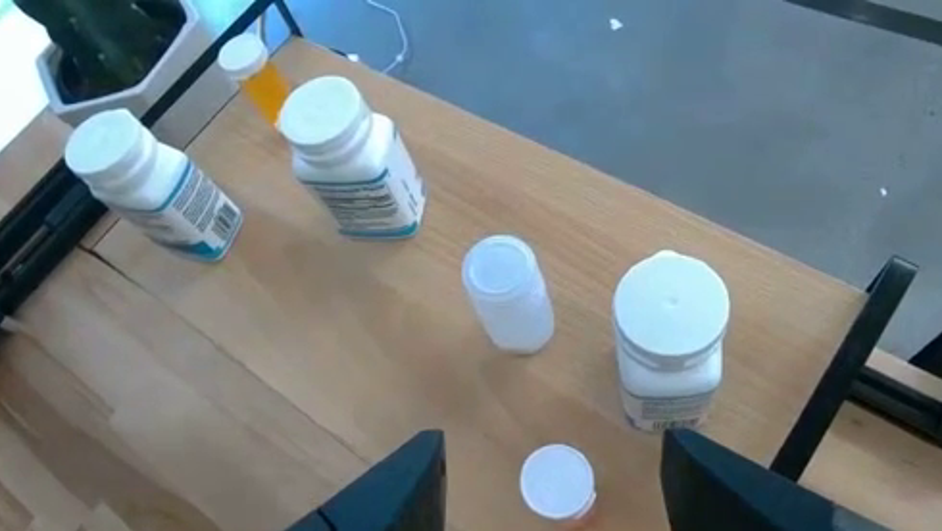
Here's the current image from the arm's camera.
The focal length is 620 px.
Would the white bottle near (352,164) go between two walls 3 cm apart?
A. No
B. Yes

A

